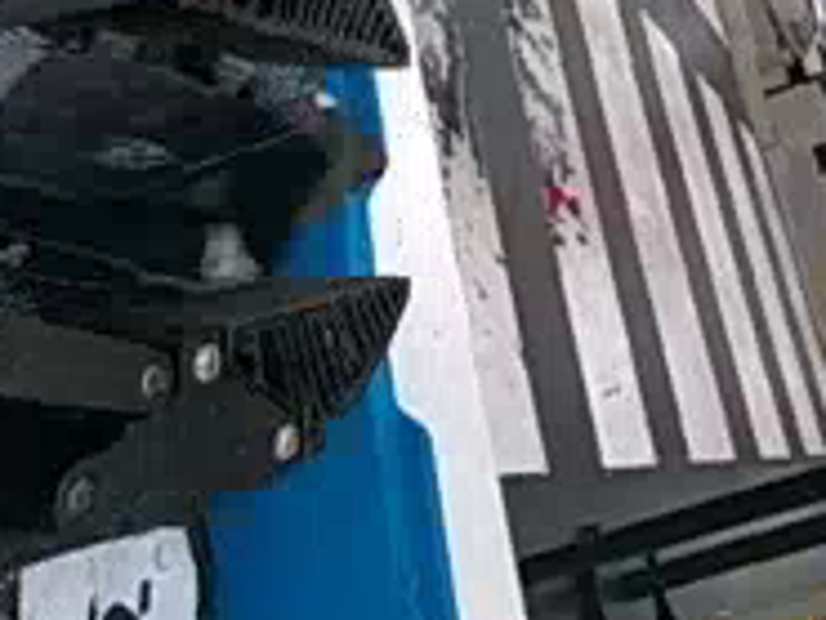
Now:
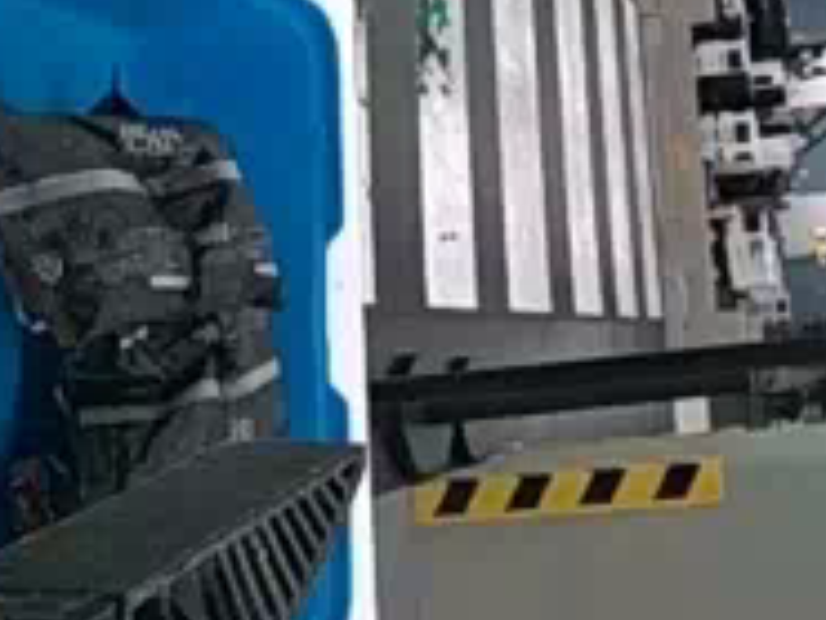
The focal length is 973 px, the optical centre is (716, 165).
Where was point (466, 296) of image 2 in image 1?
[643, 453]
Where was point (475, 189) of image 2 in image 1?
[631, 337]
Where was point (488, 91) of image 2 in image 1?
[625, 235]
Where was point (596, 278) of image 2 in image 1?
[774, 417]
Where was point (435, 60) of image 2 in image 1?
[566, 210]
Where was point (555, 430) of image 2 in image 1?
[762, 589]
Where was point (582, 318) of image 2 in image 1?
[769, 462]
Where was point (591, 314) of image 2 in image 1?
[778, 457]
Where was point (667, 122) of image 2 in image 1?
[813, 250]
